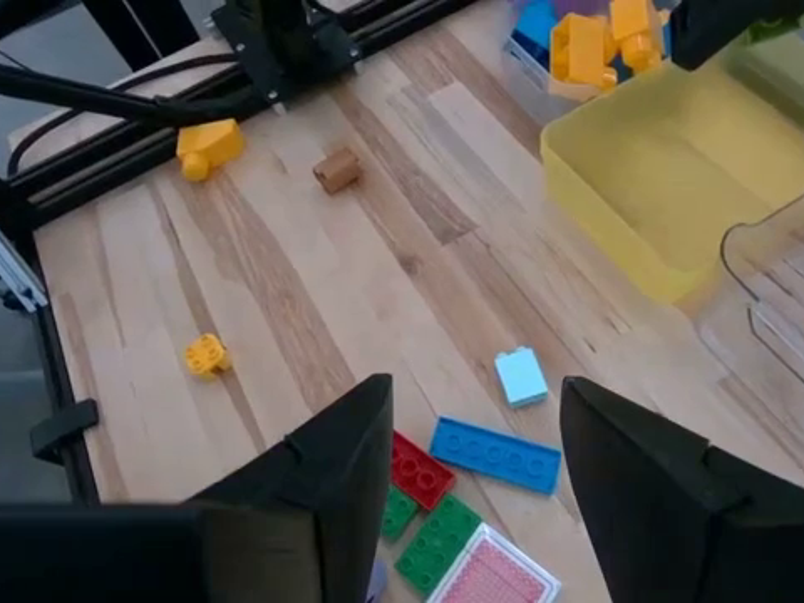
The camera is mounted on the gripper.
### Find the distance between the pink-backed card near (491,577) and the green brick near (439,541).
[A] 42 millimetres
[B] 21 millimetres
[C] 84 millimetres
[A]

